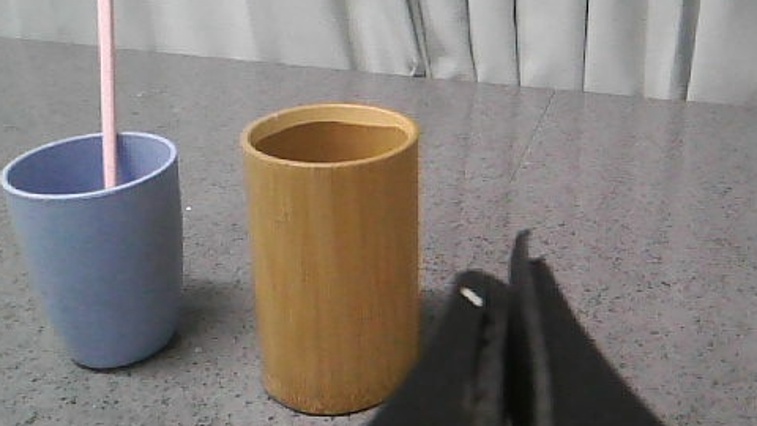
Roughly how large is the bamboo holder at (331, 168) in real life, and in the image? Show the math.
Physical size ~ 15.1 cm
Edges: (330, 104), (330, 412)
Size in the image = 412 - 104 = 308 px
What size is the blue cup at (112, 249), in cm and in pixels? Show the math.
Physical size ~ 12.2 cm
Edges: (79, 136), (144, 357)
Size in the image = sqrt((144 - 79)**2 + (357 - 136)**2) = 230 px
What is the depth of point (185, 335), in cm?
43.0
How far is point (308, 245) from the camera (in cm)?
34.3
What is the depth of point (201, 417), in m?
0.372
